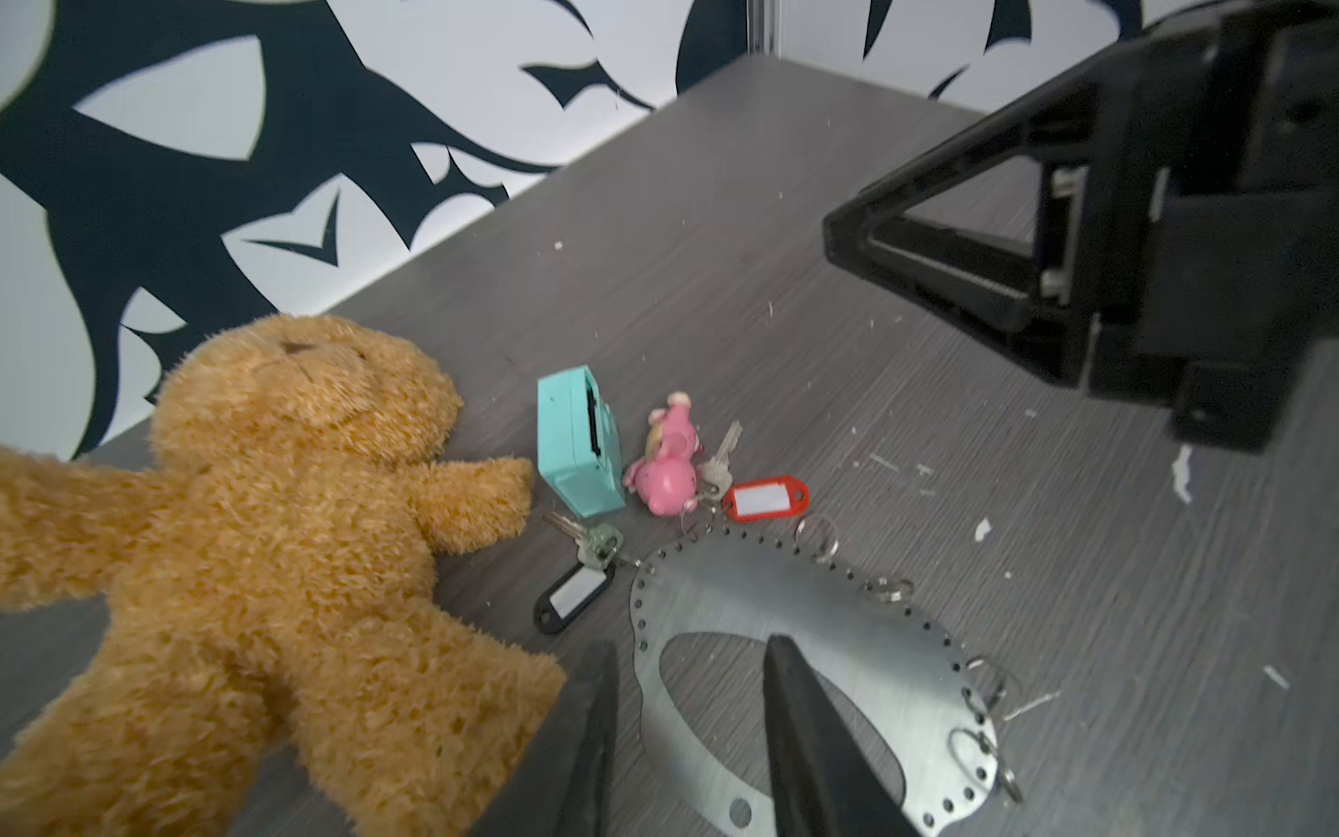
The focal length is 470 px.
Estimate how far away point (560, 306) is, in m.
0.388
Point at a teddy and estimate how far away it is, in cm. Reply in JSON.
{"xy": [290, 508], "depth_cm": 21.1}
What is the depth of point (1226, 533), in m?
0.230
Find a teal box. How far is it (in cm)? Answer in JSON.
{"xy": [579, 441], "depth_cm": 23.8}
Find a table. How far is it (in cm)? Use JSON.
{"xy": [797, 217], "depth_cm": 41.3}
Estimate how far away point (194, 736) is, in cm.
15.0
